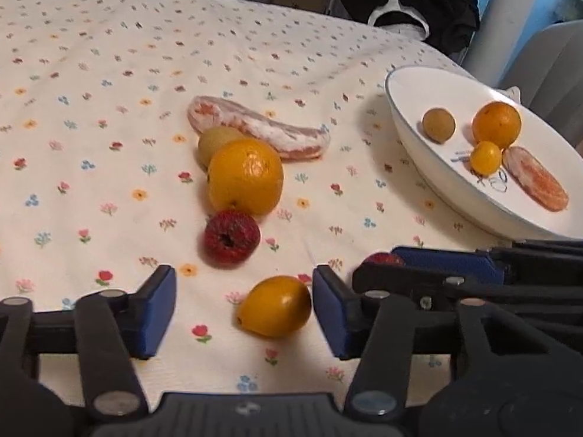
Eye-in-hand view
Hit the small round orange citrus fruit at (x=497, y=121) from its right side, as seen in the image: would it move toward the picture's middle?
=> yes
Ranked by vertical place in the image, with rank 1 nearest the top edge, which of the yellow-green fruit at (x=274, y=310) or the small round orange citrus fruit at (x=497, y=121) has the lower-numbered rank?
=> the small round orange citrus fruit
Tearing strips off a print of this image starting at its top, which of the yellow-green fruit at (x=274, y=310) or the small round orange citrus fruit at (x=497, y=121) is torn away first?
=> the small round orange citrus fruit
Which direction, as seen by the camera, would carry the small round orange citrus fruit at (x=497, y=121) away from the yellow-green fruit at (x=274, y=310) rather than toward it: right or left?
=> right
